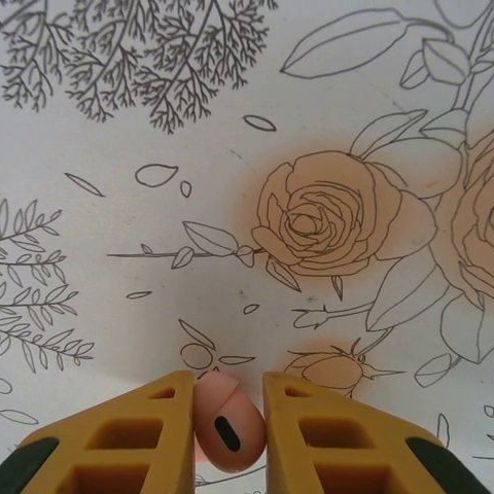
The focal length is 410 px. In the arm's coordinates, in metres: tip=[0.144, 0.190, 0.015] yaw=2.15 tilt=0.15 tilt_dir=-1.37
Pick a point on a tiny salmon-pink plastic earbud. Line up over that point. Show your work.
Tiny salmon-pink plastic earbud: at (231, 429)
Going straight down, the gripper lands at: (231, 393)
Error right in the picture ≈ 0.002 m
Error up in the picture ≈ 0.001 m
Picture right, in the arm's axes = (cos(yaw), sin(yaw)) = (cos(2.15), sin(2.15)) = (-0.547, 0.837)
Picture up, in the arm's axes = (-sin(yaw), cos(yaw)) = (-0.837, -0.547)
Move = error right * picture right + error up * picture up = 0.002 * (-0.547, 0.837) + 0.001 * (-0.837, -0.547) = (-0.002, 0.001) m
Target = tip + move = (0.144, 0.190) + (-0.002, 0.001) = (0.142, 0.191) m
Length of the move = sqrt((-0.002)^2 + 0.001^2) = 0.002 m
Lined up before the move (within 0.02 m)? 0.002 < 0.02, so yes
